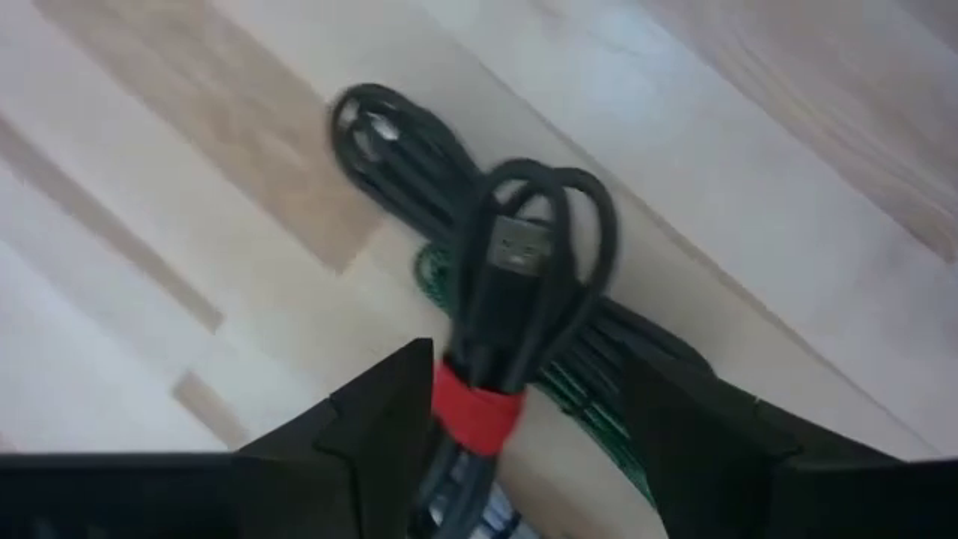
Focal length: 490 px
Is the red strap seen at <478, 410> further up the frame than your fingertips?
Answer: No.
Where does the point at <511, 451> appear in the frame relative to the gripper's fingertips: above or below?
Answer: Below.
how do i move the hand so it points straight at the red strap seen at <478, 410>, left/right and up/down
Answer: Left by 1.1 cm, down by 2.3 cm.
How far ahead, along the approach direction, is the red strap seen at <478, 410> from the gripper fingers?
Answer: 1.1 cm.
